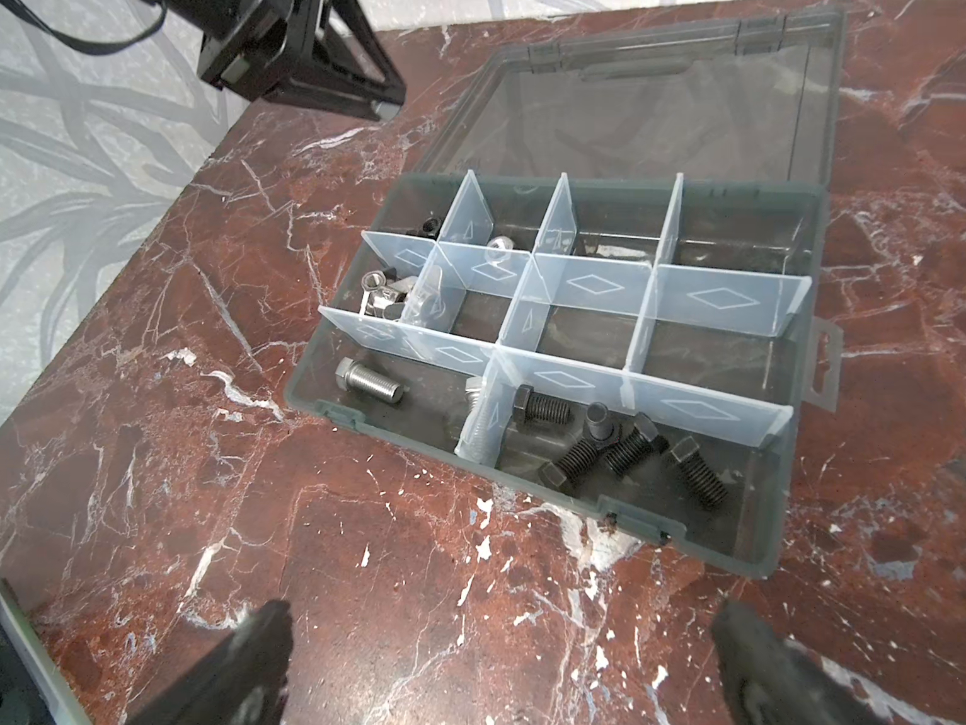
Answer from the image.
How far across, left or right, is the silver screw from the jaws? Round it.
Approximately 9 cm to the left.

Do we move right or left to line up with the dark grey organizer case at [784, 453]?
The dark grey organizer case? right.

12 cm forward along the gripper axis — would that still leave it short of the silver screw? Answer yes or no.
Yes.

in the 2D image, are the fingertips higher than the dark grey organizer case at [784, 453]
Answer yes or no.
No.

